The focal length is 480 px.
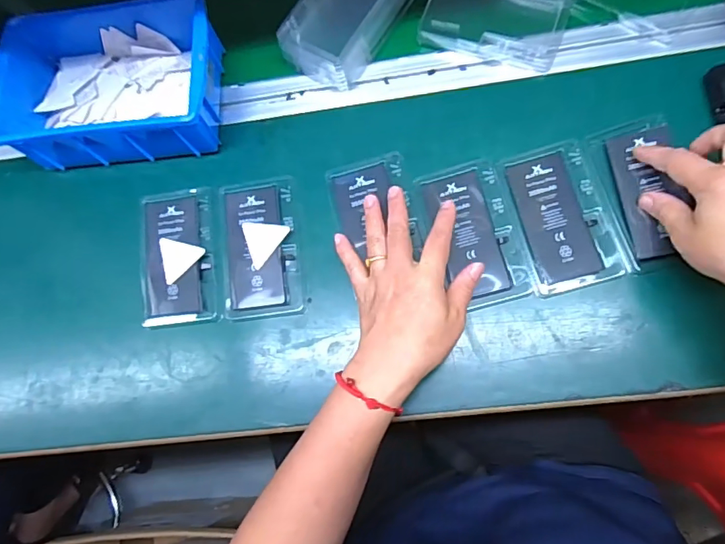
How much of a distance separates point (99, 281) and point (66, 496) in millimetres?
754

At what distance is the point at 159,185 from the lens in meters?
0.484

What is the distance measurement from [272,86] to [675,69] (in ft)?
1.249

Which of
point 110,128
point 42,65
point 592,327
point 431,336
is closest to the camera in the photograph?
point 431,336

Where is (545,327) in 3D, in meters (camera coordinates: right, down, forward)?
(0.157, 0.048, 0.405)

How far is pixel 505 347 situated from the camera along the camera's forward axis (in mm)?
406

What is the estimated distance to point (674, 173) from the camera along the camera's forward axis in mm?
367

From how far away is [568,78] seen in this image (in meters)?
0.467

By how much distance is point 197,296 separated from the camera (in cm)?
44.8

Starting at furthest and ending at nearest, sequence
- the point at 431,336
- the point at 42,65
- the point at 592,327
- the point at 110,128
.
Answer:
1. the point at 42,65
2. the point at 110,128
3. the point at 592,327
4. the point at 431,336

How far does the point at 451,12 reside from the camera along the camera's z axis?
48.9 centimetres

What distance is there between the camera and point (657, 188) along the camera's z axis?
15.98 inches

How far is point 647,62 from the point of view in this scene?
457mm

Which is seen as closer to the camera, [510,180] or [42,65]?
[510,180]

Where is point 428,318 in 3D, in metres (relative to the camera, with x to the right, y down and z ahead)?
(0.050, 0.036, 0.363)

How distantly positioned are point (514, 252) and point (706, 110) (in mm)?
208

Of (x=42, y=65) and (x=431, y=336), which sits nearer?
(x=431, y=336)

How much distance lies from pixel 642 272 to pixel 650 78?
0.611 feet

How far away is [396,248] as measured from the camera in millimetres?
398

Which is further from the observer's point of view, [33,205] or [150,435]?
[33,205]

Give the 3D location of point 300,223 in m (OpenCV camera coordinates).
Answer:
(-0.057, -0.044, 0.450)

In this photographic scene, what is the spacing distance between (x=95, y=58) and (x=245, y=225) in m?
0.241

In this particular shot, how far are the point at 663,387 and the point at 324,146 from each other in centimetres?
36.1
